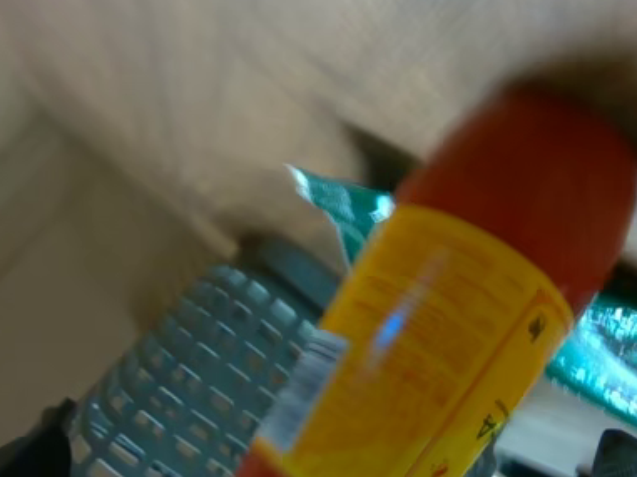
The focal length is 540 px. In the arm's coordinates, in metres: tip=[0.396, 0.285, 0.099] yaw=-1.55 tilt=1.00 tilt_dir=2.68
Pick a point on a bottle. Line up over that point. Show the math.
Bottle: pixel (490, 256)
Spot straight below the gripper: (617, 38)
Error right in the picture ≈ 0.006 m (as if seen from straight overhead; perspective puts the point's pixel left of the landing spot)
Error up in the picture ≈ -0.019 m
Picture right, in the arm's axes = (cos(yaw), sin(yaw)) = (cos(-1.55), sin(-1.55)) = (0.021, -1.000)
Picture up, in the arm's axes = (-sin(yaw), cos(yaw)) = (1.000, 0.021)
Move = error right × picture right + error up × picture up = 0.006 × (0.021, -1.000) + (-0.019) × (1.000, 0.021) = (-0.019, -0.006) m
New position = tip + move = (0.396, 0.285) + (-0.019, -0.006) = (0.377, 0.279) m
Distance to move = √((-0.019)² + (-0.006)²) = 0.01992 m
Lined up to begin with (within 0.02 m)? 0.01992 < 0.02, so yes
